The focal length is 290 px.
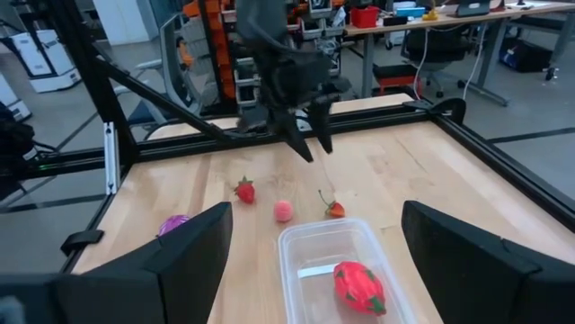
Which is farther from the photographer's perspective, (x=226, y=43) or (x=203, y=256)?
(x=226, y=43)

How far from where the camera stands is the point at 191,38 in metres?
2.408

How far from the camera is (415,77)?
8.463 feet

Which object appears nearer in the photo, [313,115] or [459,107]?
[313,115]

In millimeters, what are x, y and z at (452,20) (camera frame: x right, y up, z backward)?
(1193, 1042, -2097)

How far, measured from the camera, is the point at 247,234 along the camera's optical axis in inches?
17.97

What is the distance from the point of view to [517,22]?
329.4 centimetres

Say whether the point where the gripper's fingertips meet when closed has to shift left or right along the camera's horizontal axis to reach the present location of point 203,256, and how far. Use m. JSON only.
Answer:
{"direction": "left", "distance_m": 0.034}

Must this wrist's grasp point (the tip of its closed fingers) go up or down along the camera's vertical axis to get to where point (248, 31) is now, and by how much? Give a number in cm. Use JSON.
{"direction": "up", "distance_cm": 17.2}

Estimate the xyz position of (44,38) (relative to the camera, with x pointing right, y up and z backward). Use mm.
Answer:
(-3038, 1554, -3579)

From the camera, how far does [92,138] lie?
2.728 meters

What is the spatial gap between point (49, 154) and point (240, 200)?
1.710 ft

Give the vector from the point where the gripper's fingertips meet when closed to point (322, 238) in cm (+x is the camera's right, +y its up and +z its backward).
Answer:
(3.4, -8.2, -28.1)

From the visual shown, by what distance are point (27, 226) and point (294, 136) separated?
2191 mm

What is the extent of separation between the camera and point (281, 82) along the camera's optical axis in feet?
1.281

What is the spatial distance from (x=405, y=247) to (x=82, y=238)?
1.657ft

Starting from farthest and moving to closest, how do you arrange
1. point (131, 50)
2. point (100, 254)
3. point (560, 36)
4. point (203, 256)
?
point (131, 50), point (560, 36), point (100, 254), point (203, 256)

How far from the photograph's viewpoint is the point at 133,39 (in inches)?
194.53

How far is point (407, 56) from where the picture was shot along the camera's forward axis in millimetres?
2733

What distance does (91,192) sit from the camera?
2.050m

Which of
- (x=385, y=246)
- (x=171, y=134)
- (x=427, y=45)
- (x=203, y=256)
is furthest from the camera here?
(x=427, y=45)

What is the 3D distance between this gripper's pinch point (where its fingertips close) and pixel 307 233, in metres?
0.286

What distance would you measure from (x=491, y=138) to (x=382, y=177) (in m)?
2.094

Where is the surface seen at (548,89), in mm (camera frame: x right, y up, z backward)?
(2479, 704, -2745)

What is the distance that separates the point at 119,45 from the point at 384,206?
19.100 feet

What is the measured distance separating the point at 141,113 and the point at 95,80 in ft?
5.301

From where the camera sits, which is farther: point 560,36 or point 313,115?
point 560,36
